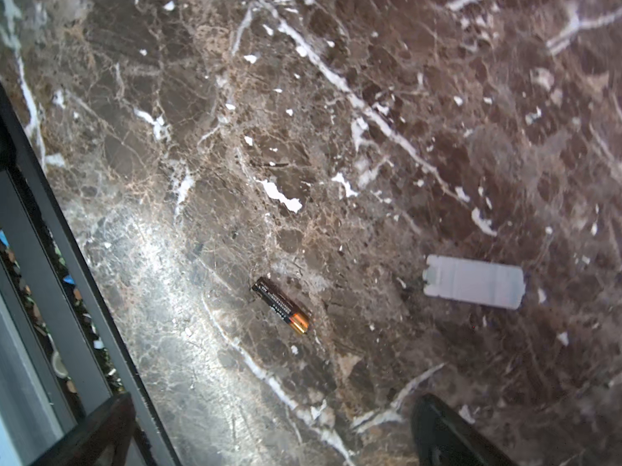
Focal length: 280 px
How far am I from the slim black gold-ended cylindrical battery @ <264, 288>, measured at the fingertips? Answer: That's about 10 centimeters.
